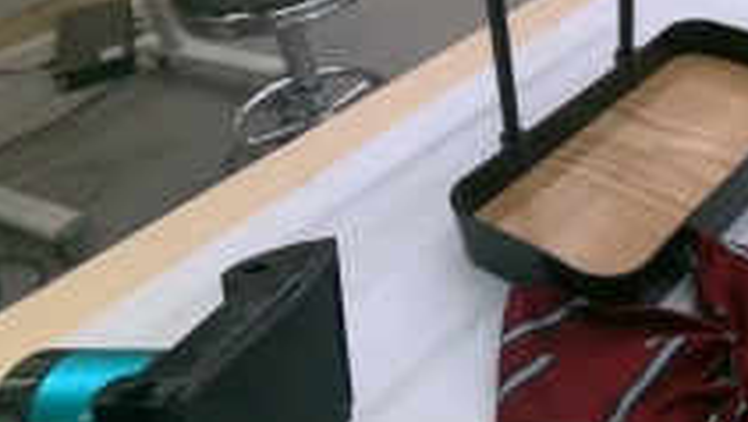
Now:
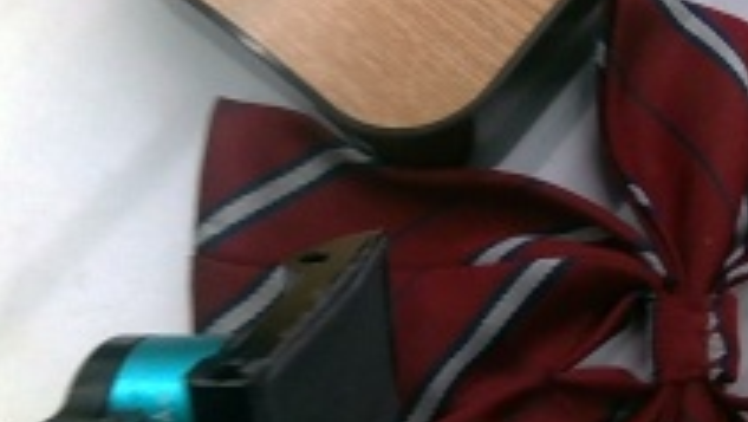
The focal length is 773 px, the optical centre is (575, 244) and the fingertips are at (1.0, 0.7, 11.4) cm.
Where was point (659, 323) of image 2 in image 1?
[736, 357]
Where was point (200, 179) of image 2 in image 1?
[502, 319]
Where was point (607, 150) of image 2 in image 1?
[701, 296]
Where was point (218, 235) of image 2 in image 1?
[511, 341]
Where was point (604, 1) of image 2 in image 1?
[694, 239]
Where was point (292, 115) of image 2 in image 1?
[548, 291]
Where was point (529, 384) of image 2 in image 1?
[674, 397]
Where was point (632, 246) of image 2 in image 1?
[719, 331]
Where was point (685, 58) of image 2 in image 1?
[734, 260]
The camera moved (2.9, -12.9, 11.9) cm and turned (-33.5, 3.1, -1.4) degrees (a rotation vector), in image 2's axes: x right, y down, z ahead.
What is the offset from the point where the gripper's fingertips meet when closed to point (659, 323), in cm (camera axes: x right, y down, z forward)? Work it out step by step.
Match in image 1: (736, 357)
Lens distortion: small
Without the rotation = (736, 357) rotated by (33.5, -3.1, 1.4) degrees = (707, -114)
Shift in y = -114 − 323 = -437 px
Pixels from centre = -114 − 244 = -358 px
Depth = (focal length × move down − pixels from centre × move ahead) ÷ shift = (773 × (-12.9) − (-358) × 11.9) ÷ (-437) = (-9971.7 − (-4260.2)) ÷ (-437) = -5711.5 ÷ (-437) = 13.1 cm
Right of the camera = (x − centre x) × depth ÷ focal length = (659 − 575) × 13.1 ÷ 773 = 1.4 cm
Down from the camera = (y − centre y) × depth ÷ focal length = (323 − 244) × 13.1 ÷ 773 = 1.3 cm
Offset = (right, down, depth) − fingertips = (1.4, 1.3, 13.1) − (1.0, 0.7, 11.4) = (0.4, 0.6, 1.7) cm
Between the fingers? maybe
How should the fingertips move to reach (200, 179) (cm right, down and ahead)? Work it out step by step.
Match in image 1: (502, 319)
Lens distortion: small
Without the rotation = (502, 319) rotated by (33.5, -3.1, 1.4) degrees = (450, -170)
Shift in y = -170 − 179 = -349 px
Pixels from centre = -170 − 244 = -414 px
Depth = (focal length × move down − pixels from centre × move ahead) ÷ shift = (773 × (-12.9) − (-414) × 11.9) ÷ (-349) = (-9971.7 − (-4926.6)) ÷ (-349) = -5045.1 ÷ (-349) = 14.5 cm
Right of the camera = (x − centre x) × depth ÷ focal length = (200 − 575) × 14.5 ÷ 773 = -7.0 cm
Down from the camera = (y − centre y) × depth ÷ focal length = (179 − 244) × 14.5 ÷ 773 = -1.2 cm
Offset = (right, down, depth) − fingertips = (-7.0, -1.2, 14.5) − (1.0, 0.7, 11.4) = (-8.0, -1.9, 3.1) cm
Between the fingers? no
